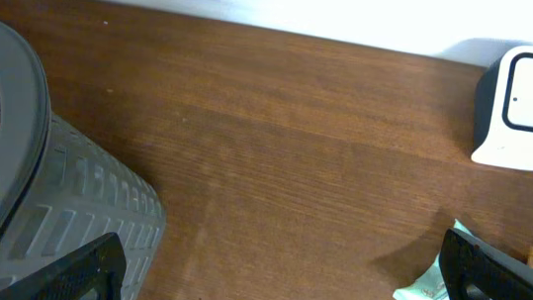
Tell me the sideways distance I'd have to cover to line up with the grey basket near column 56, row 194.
13.4 cm left

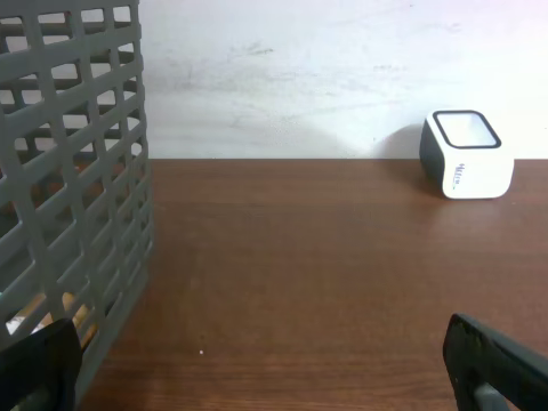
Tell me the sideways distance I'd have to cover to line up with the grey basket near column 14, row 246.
11.0 cm left

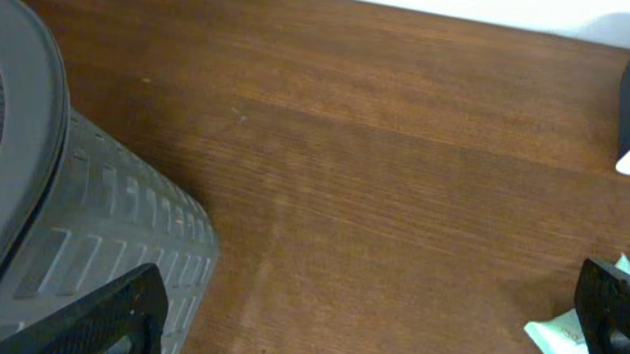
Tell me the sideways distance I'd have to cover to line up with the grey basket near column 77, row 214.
13.0 cm left

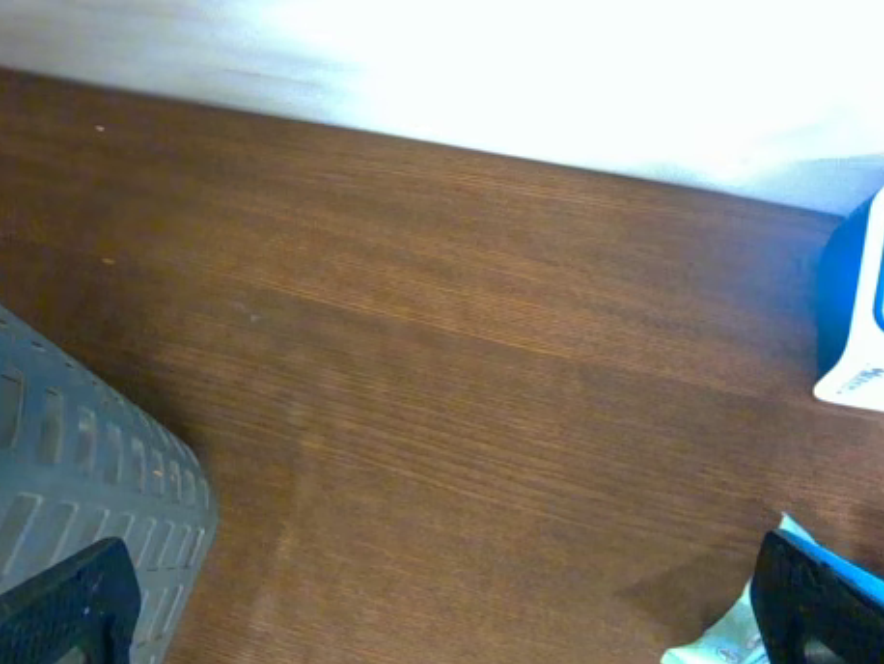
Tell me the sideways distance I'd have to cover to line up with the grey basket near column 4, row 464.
13.3 cm left

